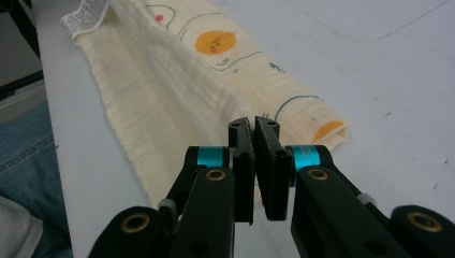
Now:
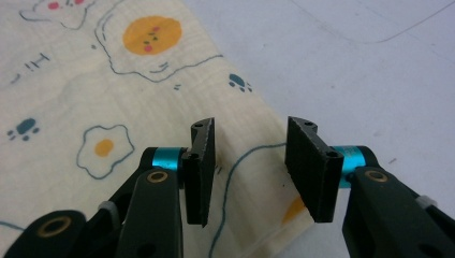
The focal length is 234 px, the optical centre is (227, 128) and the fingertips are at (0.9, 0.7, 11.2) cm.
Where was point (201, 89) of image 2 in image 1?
[252, 70]
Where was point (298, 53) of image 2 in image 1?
[317, 50]
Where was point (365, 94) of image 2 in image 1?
[367, 74]
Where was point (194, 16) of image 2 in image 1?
[243, 29]
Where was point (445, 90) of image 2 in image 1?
[427, 68]
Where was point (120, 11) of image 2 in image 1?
[192, 27]
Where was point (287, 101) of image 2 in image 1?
[310, 81]
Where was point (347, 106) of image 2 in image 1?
[353, 83]
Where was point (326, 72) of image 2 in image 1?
[338, 61]
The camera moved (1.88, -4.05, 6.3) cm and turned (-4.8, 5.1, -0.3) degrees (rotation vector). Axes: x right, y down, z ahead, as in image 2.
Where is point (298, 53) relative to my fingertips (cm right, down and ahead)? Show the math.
In image 1: (317, 50)
Lens distortion: small
With the camera's turn undone = (317, 50) rotated by (4.8, -5.1, 0.3) degrees = (297, 31)
Shift in y = 31 - 53 = -22 px
Pixels from centre = 31 - 128 = -97 px
Depth = (focal length × move down - pixels from centre × move ahead) / shift = (234 × (-4.05) - (-97) × 6.3) / (-22) = (-947.7 - (-611.1)) / (-22) = -336.6 / (-22) = 15.3 cm
Right of the camera = (x - centre x) × depth / focal length = (298 - 227) × 15.3 / 234 = 4.6 cm
Down from the camera = (y - centre y) × depth / focal length = (53 - 128) × 15.3 / 234 = -4.9 cm
Offset = (right, down, depth) - fingertips = (4.6, -4.9, 15.3) - (0.9, 0.7, 11.2) = (3.7, -5.6, 4.1) cm
Between the fingers? no
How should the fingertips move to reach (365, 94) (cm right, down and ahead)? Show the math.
In image 1: (367, 74)
Lens distortion: small
With the camera's turn undone = (367, 74) rotated by (4.8, -5.1, 0.3) degrees = (343, 57)
Shift in y = 57 - 94 = -37 px
Pixels from centre = 57 - 128 = -71 px
Depth = (focal length × move down - pixels from centre × move ahead) / shift = (234 × (-4.05) - (-71) × 6.3) / (-37) = (-947.7 - (-447.3)) / (-37) = -500.4 / (-37) = 13.5 cm
Right of the camera = (x - centre x) × depth / focal length = (365 - 227) × 13.5 / 234 = 8.0 cm
Down from the camera = (y - centre y) × depth / focal length = (94 - 128) × 13.5 / 234 = -2.0 cm
Offset = (right, down, depth) - fingertips = (8.0, -2.0, 13.5) - (0.9, 0.7, 11.2) = (7.1, -2.7, 2.3) cm
Between the fingers? no
